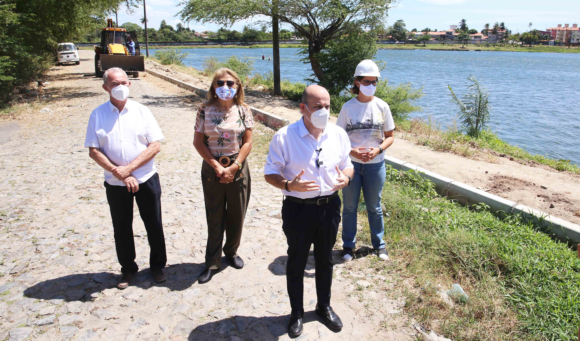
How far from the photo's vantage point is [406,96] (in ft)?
54.0

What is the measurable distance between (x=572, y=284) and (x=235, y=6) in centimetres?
1366

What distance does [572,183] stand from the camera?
6887 millimetres

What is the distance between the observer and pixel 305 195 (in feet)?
9.17

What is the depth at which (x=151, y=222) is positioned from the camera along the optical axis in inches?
141

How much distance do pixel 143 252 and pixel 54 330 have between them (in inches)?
52.6

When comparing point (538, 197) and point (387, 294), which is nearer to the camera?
point (387, 294)

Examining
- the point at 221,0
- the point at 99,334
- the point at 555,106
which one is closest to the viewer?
the point at 99,334

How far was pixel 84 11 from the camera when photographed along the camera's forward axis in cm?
1927

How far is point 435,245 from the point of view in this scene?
14.1 feet

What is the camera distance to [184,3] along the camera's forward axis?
49.1ft

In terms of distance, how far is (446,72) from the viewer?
4378cm

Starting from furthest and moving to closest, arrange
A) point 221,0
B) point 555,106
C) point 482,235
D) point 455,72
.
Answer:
point 455,72, point 555,106, point 221,0, point 482,235

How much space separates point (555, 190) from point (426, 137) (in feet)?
13.9

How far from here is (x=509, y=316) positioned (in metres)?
3.24

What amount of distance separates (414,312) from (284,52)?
80.3m

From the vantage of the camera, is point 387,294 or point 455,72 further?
point 455,72

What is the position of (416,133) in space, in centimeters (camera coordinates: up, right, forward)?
(106, 361, 1099)

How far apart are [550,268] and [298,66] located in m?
42.6

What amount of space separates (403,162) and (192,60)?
163 feet

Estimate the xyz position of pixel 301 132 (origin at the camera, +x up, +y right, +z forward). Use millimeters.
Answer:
(274, 84, 2797)

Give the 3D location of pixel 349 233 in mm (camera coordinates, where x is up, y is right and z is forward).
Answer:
(-688, 648, 4184)

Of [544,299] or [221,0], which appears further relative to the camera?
[221,0]
